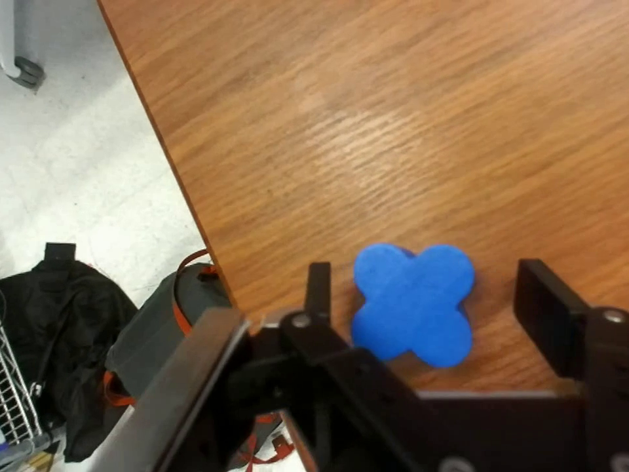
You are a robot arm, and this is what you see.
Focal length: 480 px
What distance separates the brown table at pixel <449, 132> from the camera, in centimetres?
Approximately 18.2cm.

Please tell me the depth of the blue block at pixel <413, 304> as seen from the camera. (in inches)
Approximately 6.6in.

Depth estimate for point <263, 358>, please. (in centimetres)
Approximately 11.5cm.

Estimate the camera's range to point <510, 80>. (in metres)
Approximately 0.176m.

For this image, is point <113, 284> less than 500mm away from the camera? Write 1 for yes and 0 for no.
0

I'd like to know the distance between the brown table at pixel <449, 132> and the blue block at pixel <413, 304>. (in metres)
Approximately 0.068m.

